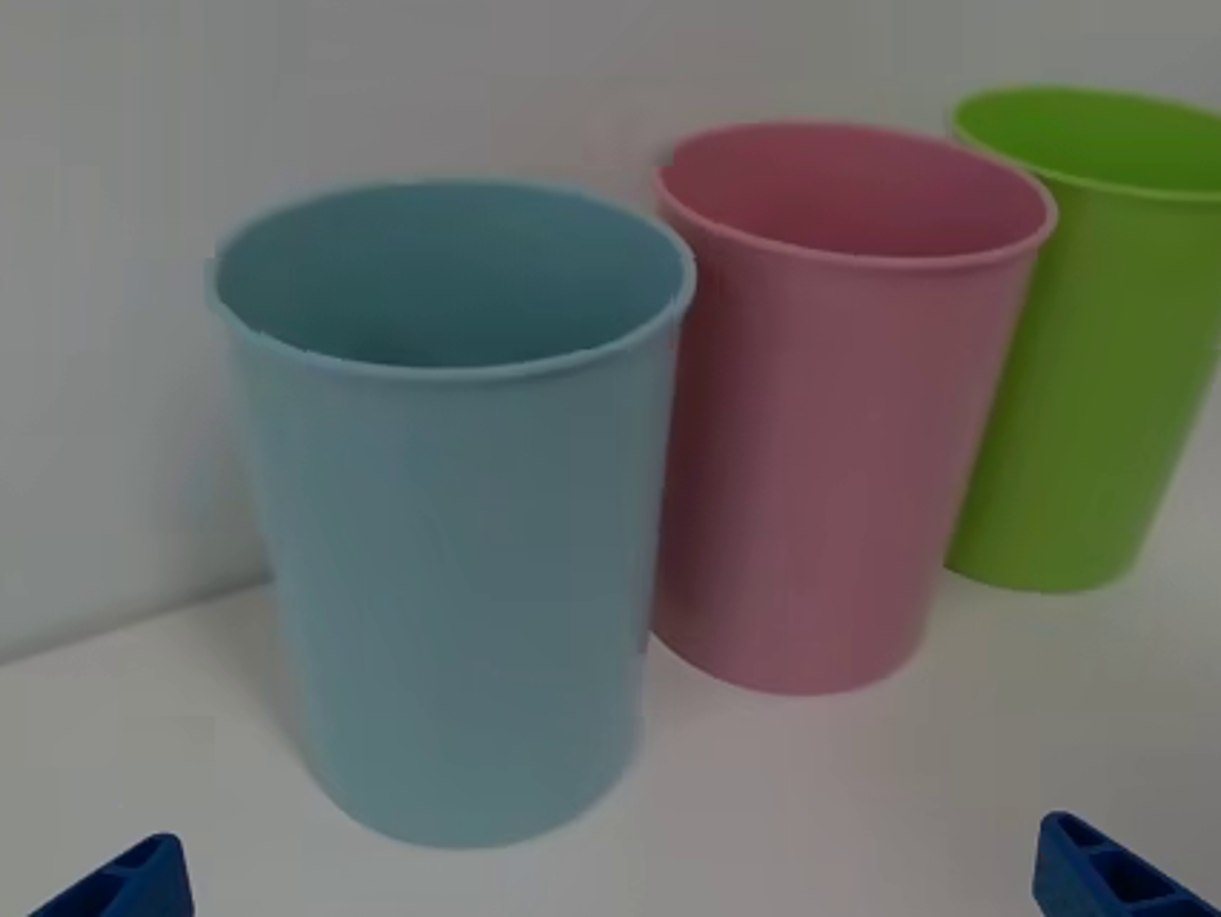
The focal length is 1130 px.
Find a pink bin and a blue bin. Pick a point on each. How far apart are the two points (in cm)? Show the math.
Pink bin: at (844, 345), depth ≈ 41.9 cm
Blue bin: at (457, 459), depth ≈ 33.6 cm
Offset across the image ≈ 14.0 cm
Depth offset = 41.9 - 33.6 = 8.3 cm
Straight-line distance = √(offset across the image² + depth offset²) = √(14.0² + 8.3²) = 16.3 cm
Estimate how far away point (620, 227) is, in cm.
43.1
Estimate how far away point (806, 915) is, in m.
0.435
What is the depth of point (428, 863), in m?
0.449
